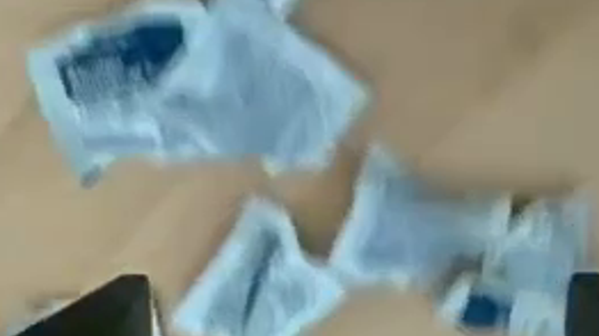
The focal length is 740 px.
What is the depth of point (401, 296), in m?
0.235
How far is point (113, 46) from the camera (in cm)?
19.3
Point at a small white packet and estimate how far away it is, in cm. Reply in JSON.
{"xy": [264, 296], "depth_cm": 22.3}
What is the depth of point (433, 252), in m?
0.220
